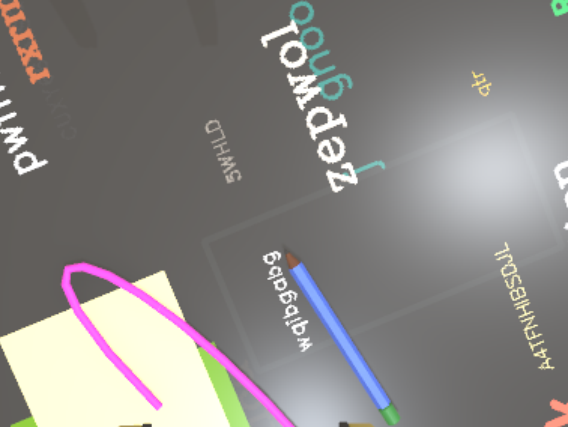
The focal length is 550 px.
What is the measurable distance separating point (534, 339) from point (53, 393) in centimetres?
26.3

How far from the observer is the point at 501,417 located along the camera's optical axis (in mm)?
310

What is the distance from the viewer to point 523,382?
12.21 inches

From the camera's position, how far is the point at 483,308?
307 mm

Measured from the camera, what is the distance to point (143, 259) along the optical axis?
289 millimetres

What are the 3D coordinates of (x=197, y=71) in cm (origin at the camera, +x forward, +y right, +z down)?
(28.8, -4.6, -7.5)

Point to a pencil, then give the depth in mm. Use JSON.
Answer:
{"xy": [341, 340], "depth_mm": 293}

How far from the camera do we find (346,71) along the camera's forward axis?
0.295 metres

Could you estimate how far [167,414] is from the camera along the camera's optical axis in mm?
293

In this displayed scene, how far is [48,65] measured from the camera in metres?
0.281

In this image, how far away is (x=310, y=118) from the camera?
29.4 centimetres

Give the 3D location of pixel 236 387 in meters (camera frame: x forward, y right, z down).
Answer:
(0.296, -0.026, 0.094)
